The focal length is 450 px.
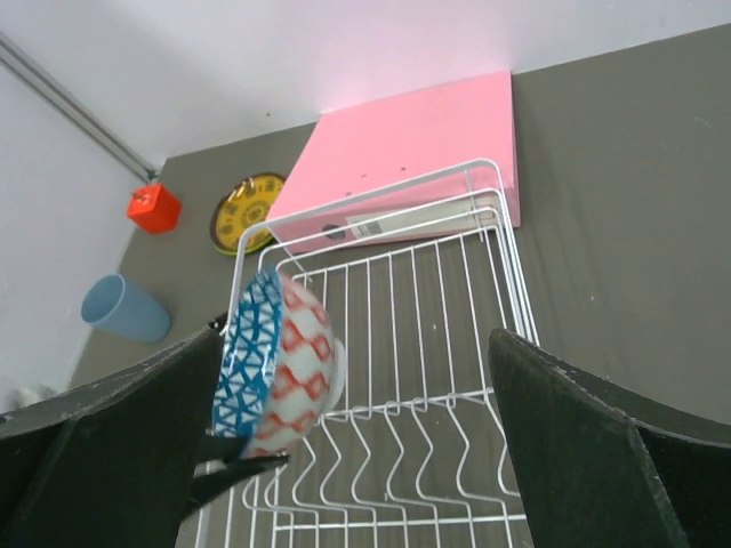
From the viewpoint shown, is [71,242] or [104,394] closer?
[104,394]

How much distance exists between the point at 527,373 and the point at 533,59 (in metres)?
0.657

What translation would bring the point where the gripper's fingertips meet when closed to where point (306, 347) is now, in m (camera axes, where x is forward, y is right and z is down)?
(0.089, -0.027, 0.017)

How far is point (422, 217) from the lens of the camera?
0.537 meters

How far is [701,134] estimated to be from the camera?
0.501 metres

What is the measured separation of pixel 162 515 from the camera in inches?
4.12

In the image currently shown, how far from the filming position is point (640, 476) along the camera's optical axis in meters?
0.069

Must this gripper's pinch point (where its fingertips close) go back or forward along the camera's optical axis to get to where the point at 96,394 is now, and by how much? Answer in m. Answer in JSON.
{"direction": "back", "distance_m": 0.060}

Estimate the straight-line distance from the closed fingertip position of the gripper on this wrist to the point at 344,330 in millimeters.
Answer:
410

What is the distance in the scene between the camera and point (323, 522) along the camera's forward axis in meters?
0.455

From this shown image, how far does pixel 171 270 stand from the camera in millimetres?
741

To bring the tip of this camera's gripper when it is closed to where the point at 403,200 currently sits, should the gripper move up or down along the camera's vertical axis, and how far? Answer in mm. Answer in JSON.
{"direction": "up", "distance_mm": 111}

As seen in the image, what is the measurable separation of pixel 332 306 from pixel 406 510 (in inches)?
10.01

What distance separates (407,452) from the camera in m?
0.454

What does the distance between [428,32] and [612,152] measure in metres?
0.299

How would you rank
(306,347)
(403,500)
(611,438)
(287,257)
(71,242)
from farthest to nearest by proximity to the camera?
(71,242), (287,257), (403,500), (306,347), (611,438)

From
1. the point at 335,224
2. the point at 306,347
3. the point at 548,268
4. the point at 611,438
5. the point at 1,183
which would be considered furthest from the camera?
the point at 1,183

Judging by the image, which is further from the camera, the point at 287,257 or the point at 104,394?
the point at 287,257

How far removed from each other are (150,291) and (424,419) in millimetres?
512

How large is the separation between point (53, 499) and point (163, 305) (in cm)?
69.3

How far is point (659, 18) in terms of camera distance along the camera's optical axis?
0.571 meters

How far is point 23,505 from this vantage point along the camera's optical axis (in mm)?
62

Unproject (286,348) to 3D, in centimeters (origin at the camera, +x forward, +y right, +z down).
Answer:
(23.0, -4.1, 3.6)

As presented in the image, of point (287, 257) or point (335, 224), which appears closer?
point (335, 224)

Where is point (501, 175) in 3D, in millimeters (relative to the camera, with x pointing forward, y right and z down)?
(490, 150, -113)

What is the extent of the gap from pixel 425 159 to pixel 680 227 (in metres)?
0.288

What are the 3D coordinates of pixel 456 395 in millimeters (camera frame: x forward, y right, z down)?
(458, 93, 121)
